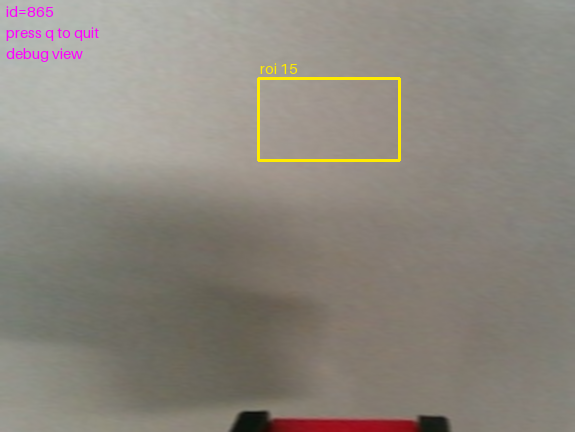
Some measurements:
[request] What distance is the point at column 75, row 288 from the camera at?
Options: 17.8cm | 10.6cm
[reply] 17.8cm
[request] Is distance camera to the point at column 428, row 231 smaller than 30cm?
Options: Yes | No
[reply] Yes
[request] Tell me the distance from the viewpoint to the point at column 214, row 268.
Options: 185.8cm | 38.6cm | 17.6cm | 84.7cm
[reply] 17.6cm
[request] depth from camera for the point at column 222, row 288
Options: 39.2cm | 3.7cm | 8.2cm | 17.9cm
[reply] 17.9cm
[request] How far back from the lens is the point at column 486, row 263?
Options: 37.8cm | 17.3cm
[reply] 17.3cm
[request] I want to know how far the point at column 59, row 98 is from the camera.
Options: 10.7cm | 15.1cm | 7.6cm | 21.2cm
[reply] 15.1cm
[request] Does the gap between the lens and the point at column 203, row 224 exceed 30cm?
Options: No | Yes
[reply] No
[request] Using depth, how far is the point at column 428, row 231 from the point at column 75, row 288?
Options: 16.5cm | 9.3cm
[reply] 9.3cm
